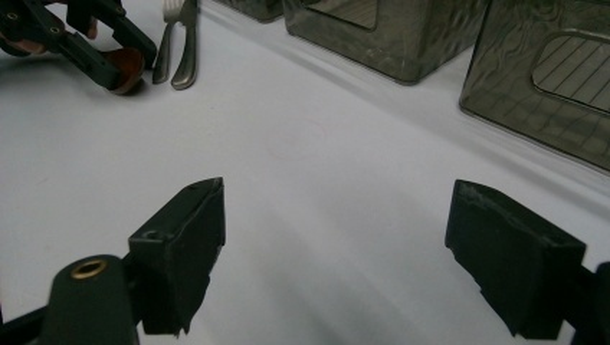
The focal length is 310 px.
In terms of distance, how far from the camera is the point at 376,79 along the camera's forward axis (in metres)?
0.235

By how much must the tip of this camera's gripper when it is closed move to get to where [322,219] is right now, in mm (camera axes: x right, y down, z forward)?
(0, 17, 45)

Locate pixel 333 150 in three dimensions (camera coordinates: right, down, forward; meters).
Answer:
(0.017, -0.013, 0.190)

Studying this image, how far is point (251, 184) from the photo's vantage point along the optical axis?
0.584 feet

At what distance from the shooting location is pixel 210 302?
5.31 inches

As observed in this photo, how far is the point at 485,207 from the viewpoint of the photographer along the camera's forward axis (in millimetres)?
79

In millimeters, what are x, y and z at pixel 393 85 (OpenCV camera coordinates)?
(65, -63, 228)

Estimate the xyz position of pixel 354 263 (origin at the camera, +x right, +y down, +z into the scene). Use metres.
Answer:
(0.022, 0.041, 0.140)

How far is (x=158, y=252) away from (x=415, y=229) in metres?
0.118

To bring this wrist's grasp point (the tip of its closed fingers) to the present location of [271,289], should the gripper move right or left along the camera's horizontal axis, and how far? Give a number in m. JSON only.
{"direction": "left", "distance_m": 0.023}

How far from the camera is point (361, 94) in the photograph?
225 millimetres

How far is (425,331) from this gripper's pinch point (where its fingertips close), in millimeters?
65

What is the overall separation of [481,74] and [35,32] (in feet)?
0.992

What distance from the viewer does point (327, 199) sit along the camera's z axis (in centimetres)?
16.5

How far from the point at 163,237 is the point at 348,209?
109mm

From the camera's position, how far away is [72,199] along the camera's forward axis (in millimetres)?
186

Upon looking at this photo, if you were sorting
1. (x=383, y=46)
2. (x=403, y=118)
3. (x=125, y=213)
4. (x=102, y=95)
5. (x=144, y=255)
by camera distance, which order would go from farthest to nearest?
(x=102, y=95) > (x=383, y=46) > (x=403, y=118) > (x=125, y=213) > (x=144, y=255)

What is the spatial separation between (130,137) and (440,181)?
0.676 feet

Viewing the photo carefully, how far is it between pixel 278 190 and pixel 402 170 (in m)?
0.069

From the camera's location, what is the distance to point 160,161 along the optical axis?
0.200 m

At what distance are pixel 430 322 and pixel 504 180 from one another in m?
0.087

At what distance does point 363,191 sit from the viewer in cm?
16.6

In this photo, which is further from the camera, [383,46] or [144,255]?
[383,46]

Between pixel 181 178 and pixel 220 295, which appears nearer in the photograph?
pixel 220 295

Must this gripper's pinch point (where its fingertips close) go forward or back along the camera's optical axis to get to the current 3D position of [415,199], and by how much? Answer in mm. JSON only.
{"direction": "forward", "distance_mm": 47}

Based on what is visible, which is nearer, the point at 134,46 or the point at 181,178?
the point at 181,178

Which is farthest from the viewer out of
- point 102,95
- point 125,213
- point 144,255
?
point 102,95
